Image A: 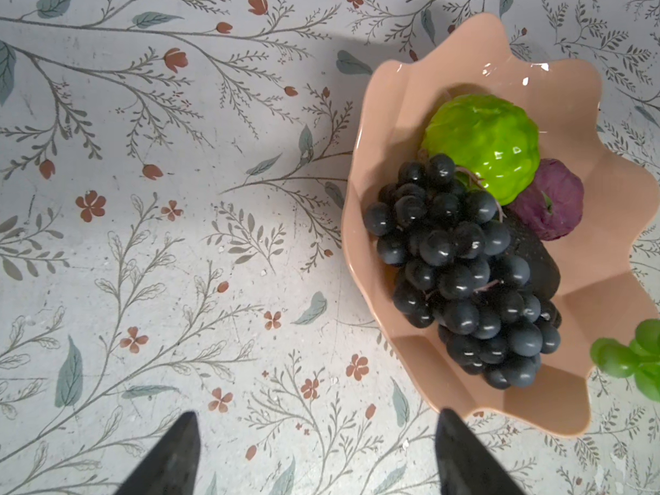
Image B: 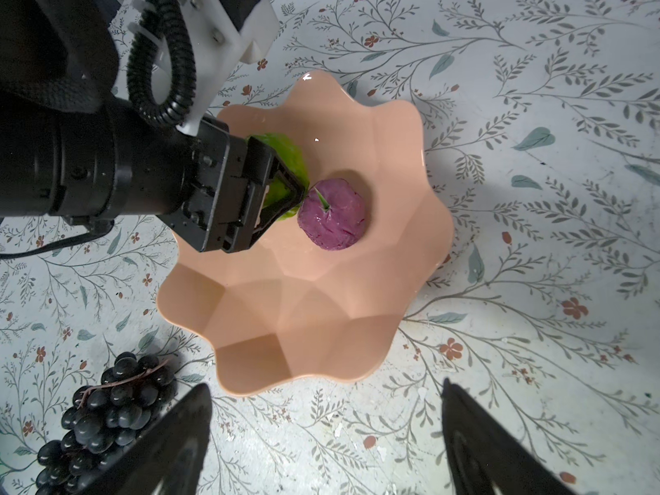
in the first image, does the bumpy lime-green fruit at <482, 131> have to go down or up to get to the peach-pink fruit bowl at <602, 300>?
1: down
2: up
1
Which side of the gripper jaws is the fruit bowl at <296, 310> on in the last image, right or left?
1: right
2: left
2
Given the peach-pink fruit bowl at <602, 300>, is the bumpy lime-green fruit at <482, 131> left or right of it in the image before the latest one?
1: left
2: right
1
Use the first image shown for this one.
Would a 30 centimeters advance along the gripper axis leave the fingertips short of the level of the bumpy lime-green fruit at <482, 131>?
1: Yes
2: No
2
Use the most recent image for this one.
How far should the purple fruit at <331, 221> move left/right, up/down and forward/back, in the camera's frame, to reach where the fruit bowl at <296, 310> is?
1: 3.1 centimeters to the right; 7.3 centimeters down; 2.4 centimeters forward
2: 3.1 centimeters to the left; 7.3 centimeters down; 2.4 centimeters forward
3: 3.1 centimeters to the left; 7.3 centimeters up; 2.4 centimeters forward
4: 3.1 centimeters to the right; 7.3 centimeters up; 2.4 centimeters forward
2
